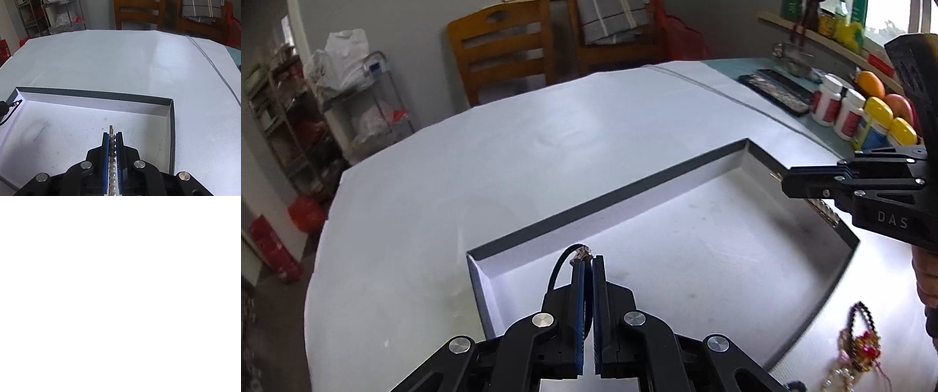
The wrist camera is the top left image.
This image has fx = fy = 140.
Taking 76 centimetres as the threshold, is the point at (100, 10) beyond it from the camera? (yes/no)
yes
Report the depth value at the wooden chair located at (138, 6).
89.5 centimetres
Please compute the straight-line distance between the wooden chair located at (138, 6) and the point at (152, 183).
110.9 centimetres
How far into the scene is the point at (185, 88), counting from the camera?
25.6 centimetres
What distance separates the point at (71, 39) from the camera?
43.9 centimetres
